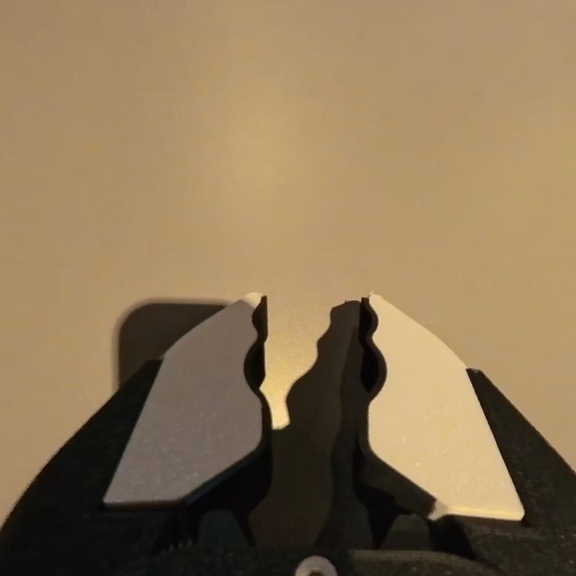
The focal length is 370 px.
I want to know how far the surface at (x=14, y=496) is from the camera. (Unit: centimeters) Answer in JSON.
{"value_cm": 12.2}
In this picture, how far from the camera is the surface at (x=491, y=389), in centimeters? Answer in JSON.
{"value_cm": 7.9}
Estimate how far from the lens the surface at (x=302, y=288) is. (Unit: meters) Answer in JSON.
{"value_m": 0.156}
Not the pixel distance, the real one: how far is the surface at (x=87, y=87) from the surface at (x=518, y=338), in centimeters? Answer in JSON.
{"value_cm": 21.9}
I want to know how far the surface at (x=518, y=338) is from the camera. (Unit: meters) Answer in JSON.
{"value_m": 0.159}
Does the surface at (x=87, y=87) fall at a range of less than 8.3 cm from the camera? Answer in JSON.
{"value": false}
